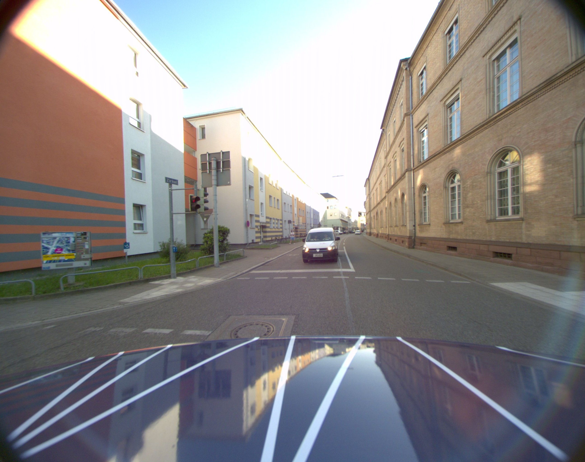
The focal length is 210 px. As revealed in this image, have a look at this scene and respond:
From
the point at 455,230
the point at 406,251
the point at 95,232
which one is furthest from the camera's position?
the point at 406,251

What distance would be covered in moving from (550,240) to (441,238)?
573cm

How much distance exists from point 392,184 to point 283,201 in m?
14.9

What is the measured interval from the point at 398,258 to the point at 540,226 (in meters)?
6.50

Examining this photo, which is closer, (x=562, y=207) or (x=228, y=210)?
(x=562, y=207)

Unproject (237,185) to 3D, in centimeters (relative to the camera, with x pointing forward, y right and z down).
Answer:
(1810, -497, -422)

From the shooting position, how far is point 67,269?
568 cm

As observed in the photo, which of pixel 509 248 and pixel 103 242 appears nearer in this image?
pixel 509 248

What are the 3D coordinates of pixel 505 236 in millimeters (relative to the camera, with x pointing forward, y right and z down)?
(7970, 8235, 104)

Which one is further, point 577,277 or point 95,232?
point 95,232

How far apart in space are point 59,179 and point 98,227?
7.13 feet

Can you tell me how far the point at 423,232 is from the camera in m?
14.2

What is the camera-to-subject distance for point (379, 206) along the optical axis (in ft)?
115

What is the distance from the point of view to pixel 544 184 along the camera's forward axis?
6580 millimetres

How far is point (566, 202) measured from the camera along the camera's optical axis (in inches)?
236

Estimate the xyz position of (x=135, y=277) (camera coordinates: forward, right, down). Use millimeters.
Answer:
(7272, -5616, 1554)

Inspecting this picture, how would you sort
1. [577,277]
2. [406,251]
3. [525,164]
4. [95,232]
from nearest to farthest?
[577,277] < [525,164] < [95,232] < [406,251]

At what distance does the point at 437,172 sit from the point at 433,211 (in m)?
2.36

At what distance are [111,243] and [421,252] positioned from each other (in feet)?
58.3

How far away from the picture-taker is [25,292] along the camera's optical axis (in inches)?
222

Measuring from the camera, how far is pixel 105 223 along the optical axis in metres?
9.14

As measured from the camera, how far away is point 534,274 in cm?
679

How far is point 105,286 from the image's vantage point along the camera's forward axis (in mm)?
6290
